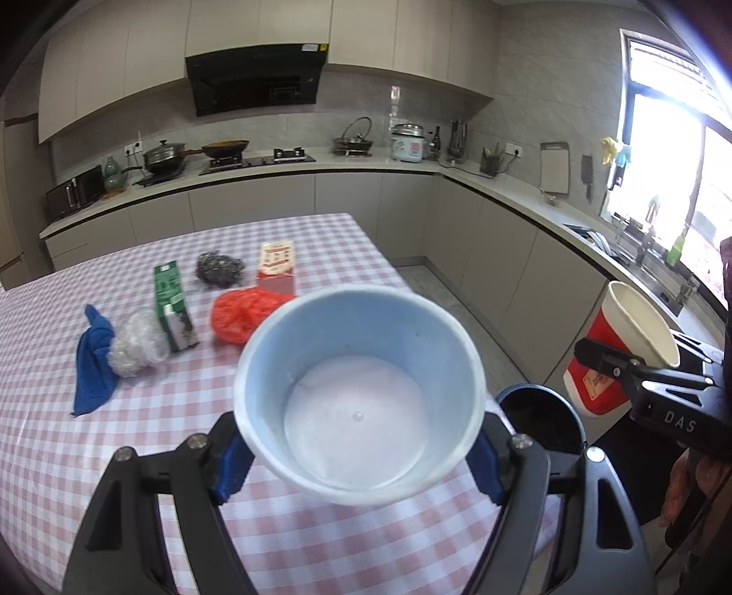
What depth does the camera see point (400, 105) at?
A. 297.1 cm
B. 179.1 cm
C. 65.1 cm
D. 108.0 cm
B
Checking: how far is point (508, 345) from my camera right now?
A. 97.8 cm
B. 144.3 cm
B
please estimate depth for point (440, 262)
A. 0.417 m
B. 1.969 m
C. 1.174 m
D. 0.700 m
B
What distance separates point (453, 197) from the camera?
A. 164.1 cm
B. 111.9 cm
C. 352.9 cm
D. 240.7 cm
A
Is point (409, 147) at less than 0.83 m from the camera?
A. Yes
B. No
B
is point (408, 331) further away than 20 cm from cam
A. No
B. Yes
A
